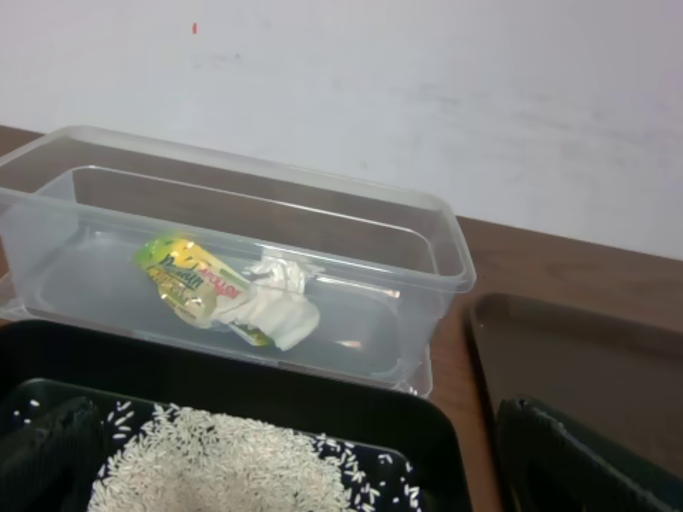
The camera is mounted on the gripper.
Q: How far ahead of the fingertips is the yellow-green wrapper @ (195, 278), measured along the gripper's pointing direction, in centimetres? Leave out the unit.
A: 18.9
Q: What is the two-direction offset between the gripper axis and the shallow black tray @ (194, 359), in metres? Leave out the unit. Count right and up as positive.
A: (-0.061, -0.103)
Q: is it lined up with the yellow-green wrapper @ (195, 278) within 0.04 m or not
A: No
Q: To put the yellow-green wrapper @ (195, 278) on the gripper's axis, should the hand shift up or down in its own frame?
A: down
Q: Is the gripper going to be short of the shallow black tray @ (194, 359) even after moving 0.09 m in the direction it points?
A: Yes
